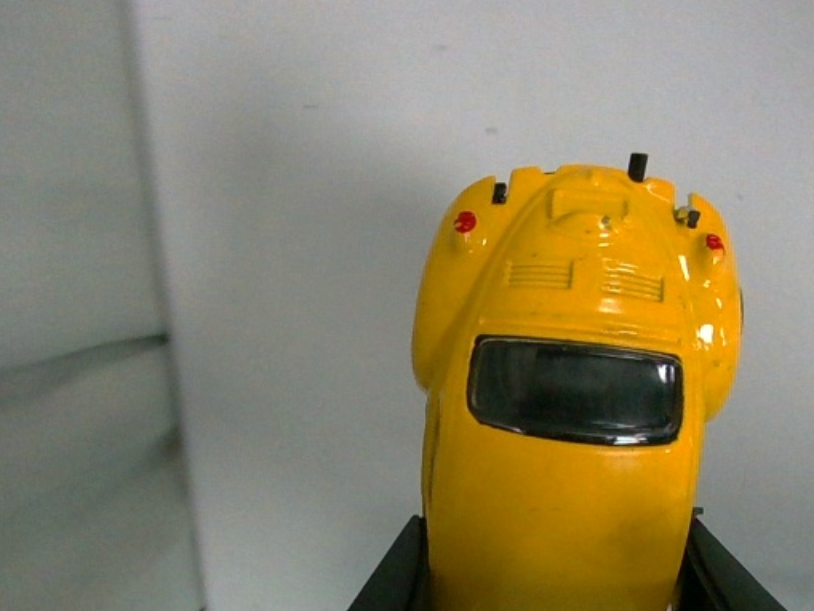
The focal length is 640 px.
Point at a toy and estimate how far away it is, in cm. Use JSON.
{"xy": [578, 330], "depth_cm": 7.7}
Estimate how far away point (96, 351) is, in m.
0.205
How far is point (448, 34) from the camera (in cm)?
20.7
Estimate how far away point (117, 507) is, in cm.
22.4
